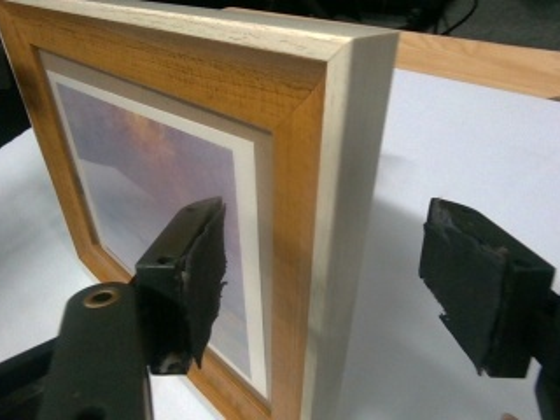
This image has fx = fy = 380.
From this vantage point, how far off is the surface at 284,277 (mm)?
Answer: The camera is 98 millimeters from the surface at 284,277.
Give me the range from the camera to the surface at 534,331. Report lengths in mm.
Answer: 68 millimeters or so.
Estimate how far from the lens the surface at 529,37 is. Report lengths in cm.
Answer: Roughly 129.6 centimeters from the viewpoint.
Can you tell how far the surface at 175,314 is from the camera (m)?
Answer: Roughly 0.068 meters.
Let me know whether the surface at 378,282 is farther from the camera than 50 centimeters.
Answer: No.
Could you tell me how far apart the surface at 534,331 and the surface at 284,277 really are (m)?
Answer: It's about 0.055 meters.
